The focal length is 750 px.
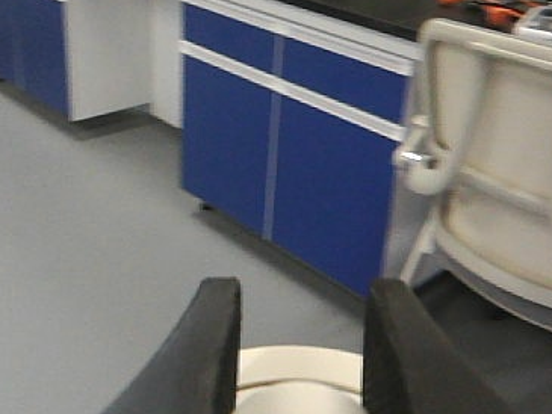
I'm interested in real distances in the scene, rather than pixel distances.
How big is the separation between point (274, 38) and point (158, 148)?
1045mm

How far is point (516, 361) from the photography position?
174.0 cm

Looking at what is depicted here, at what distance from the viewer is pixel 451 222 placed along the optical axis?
1325 millimetres

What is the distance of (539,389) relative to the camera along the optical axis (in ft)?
5.447

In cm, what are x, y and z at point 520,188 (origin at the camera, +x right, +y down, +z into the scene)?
(37.9, -2.9, 113.5)

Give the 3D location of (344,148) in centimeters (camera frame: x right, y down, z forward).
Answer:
(15.6, -13.2, 167.2)

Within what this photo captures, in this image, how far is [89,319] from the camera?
71.34 inches

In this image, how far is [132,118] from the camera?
114.30 inches

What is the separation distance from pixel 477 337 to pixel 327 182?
0.530 m

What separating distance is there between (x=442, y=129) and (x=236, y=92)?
0.775 meters

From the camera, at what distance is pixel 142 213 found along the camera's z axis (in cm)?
226.6

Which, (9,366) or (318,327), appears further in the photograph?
(318,327)

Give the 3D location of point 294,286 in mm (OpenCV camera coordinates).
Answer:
(50, 207, 1960)

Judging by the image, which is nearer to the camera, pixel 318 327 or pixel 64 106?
pixel 318 327

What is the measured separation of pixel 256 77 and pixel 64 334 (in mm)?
755

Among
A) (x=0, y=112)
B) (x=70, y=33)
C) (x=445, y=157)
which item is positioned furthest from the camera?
(x=0, y=112)

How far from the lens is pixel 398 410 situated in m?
0.087

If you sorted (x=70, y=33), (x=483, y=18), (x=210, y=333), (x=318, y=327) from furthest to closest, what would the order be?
1. (x=70, y=33)
2. (x=318, y=327)
3. (x=483, y=18)
4. (x=210, y=333)

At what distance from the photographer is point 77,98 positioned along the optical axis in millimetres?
2620

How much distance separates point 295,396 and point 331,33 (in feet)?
5.092

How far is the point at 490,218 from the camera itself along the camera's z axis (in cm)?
123.0

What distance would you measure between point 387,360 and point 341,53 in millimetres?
1538

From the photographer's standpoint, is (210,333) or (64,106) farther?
(64,106)
